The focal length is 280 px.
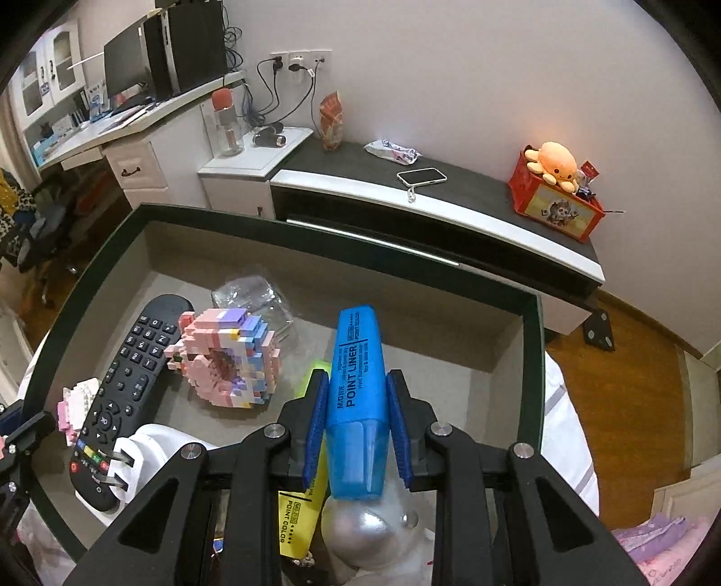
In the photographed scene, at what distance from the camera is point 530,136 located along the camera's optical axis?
701 mm

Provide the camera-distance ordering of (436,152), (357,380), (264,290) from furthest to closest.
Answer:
1. (436,152)
2. (264,290)
3. (357,380)

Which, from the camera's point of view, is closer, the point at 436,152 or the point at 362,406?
the point at 362,406

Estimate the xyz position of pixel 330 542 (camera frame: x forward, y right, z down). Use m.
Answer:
(0.082, -0.010, 0.094)

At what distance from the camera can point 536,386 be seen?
0.10m

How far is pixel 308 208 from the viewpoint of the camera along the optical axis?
84.8 centimetres

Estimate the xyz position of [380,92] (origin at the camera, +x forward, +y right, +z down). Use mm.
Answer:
(759, 88, -762)

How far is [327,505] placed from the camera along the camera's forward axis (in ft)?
0.31

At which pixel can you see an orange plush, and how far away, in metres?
[556,162], 0.589 metres

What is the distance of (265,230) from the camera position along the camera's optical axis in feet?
0.49

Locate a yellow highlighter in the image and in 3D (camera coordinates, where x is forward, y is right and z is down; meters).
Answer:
[298,519], at (0.095, -0.025, 0.092)

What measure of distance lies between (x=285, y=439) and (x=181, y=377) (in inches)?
4.61

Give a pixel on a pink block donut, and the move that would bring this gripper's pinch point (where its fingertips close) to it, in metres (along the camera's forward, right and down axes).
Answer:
(230, 361), offset (-0.002, -0.063, -0.011)

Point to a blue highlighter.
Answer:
(356, 388)

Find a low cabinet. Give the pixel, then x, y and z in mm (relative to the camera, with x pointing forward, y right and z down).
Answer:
(451, 203), at (767, 292, -320)

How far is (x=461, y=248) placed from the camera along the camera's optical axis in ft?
2.60

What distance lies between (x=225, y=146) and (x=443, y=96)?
2.574 feet

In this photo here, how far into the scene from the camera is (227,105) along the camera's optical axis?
0.66 m

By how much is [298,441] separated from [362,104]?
1.08m

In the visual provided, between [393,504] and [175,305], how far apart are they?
0.17 m

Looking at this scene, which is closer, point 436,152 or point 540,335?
point 540,335

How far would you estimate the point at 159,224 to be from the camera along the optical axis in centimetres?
16.6
